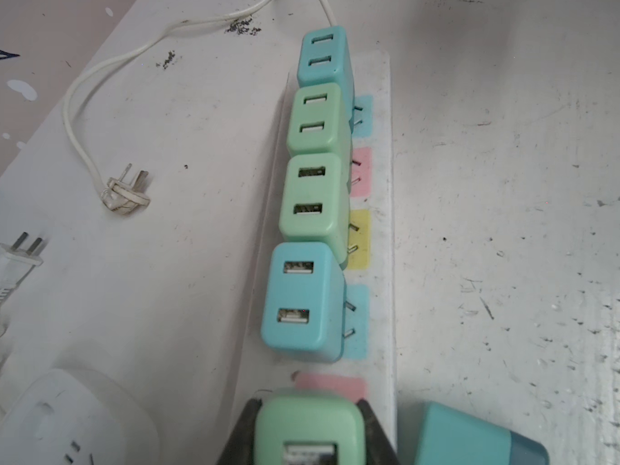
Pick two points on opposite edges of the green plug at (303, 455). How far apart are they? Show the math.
True size ≈ 2.5 cm
Opposite edges: (254, 455), (365, 455)
Apparent size = 365 - 254 = 111 px
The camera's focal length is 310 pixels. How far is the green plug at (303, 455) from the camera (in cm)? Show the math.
Depth = focal length × true size / apparent size = 310 × 2.5 / 111 = 7.0 cm
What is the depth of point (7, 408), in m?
0.225
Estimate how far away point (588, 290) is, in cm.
15.7
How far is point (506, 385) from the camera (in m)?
0.150
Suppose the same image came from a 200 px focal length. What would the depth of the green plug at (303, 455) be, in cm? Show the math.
Depth = focal length × true size / apparent size = 200 × 2.5 / 111 = 4.5 cm
